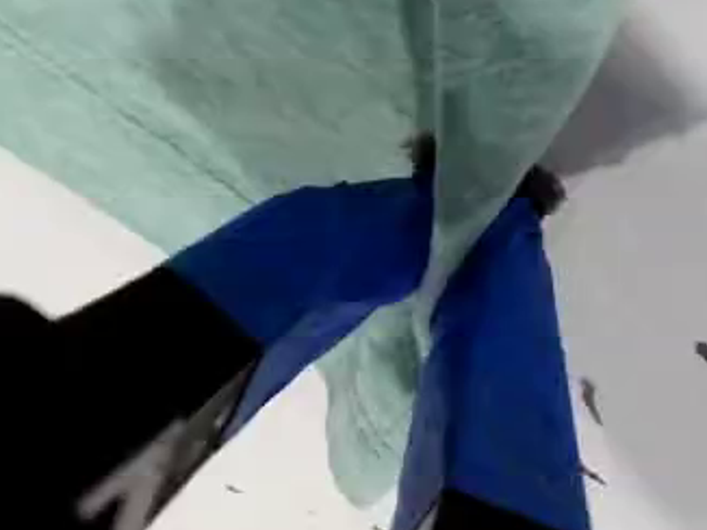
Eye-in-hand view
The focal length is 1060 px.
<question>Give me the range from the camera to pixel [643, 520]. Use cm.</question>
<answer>Roughly 18 centimetres from the viewpoint.</answer>
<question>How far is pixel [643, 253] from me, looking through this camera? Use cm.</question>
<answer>Looks like 15 centimetres.</answer>
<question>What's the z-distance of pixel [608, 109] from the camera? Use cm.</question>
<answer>Pixel [608, 109] sits about 13 centimetres away.</answer>
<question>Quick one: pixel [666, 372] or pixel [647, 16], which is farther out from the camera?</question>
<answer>I think pixel [666, 372].</answer>
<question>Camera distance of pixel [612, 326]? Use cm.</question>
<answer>Close to 16 centimetres.</answer>
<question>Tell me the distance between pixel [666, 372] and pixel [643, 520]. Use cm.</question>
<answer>Roughly 4 centimetres in a straight line.</answer>
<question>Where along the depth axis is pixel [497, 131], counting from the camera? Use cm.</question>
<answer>Around 13 centimetres.</answer>
